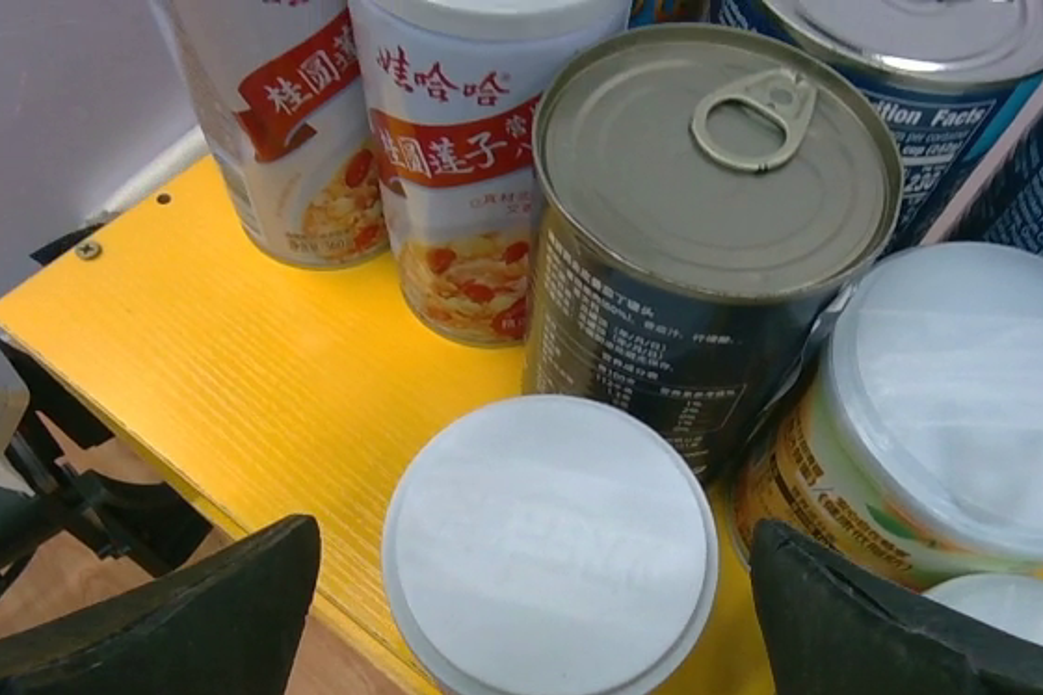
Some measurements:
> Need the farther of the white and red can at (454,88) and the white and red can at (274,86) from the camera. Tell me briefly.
the white and red can at (274,86)
